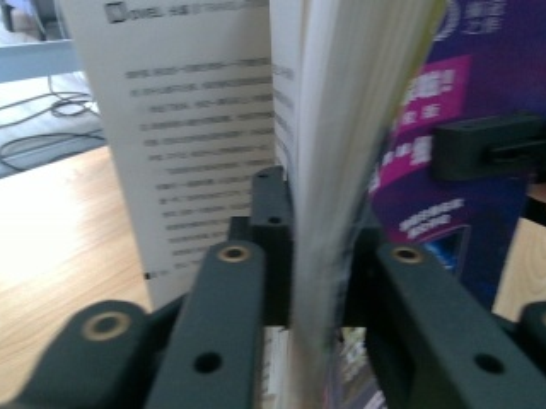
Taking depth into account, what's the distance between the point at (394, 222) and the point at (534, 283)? Roughly 281 millimeters.
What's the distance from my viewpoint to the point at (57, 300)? Roughly 283 millimeters.
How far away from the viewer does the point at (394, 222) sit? Roughly 160 millimeters.
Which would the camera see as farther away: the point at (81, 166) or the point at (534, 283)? The point at (81, 166).
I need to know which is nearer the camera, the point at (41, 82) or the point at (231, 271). The point at (231, 271).
